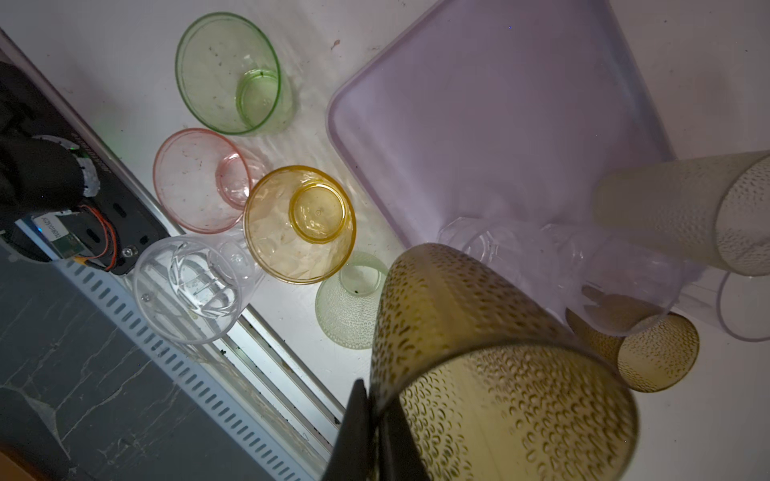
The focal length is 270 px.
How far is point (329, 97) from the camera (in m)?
0.262
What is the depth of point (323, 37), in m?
0.252
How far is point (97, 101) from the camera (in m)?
0.260
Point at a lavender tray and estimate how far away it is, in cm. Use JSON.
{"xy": [500, 105], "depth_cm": 26.5}
